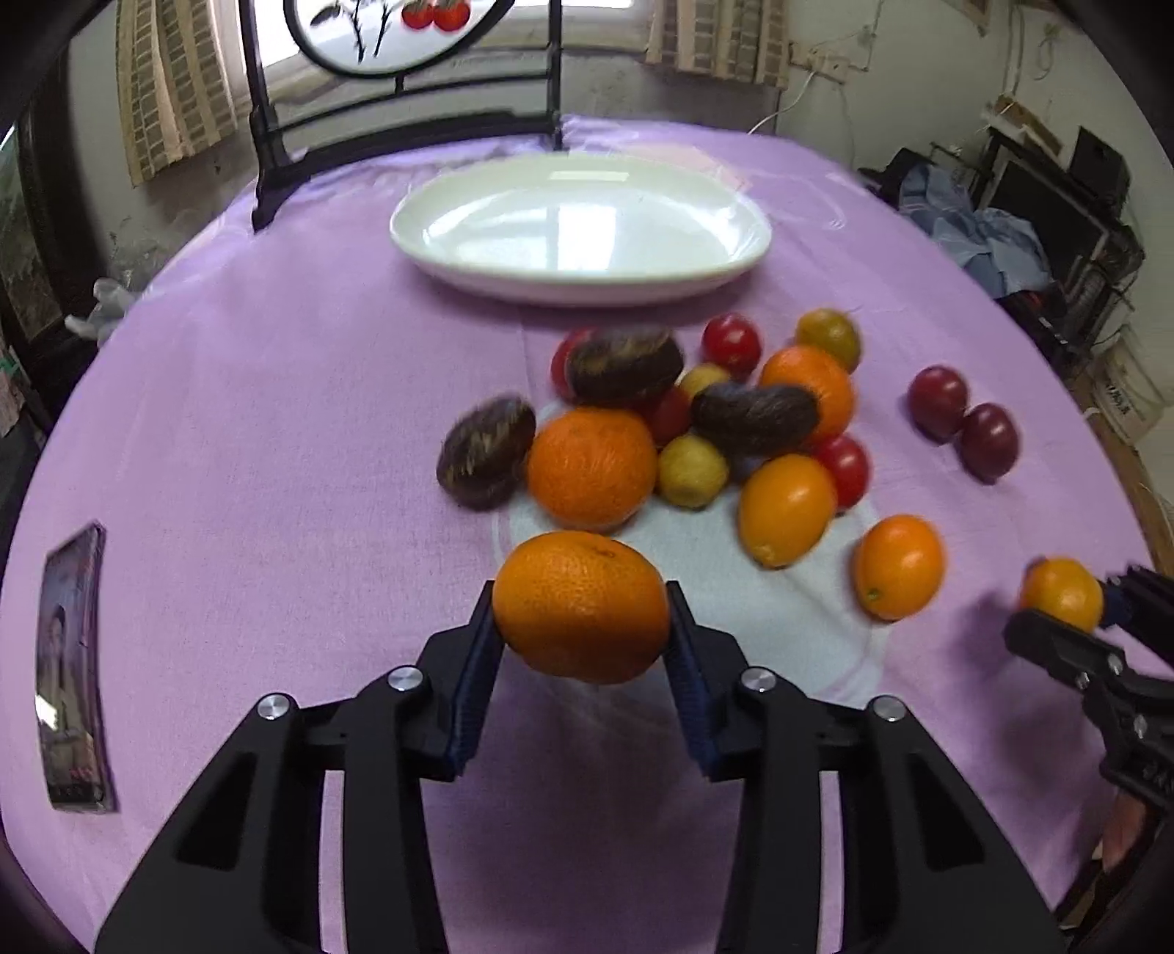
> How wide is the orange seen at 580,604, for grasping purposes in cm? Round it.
4 cm
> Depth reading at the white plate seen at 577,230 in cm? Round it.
29 cm
